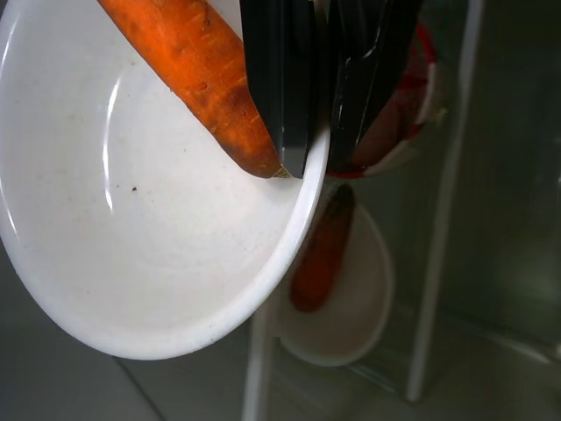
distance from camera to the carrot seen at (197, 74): 0.102m
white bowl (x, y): (158, 219)
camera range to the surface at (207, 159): 0.148m
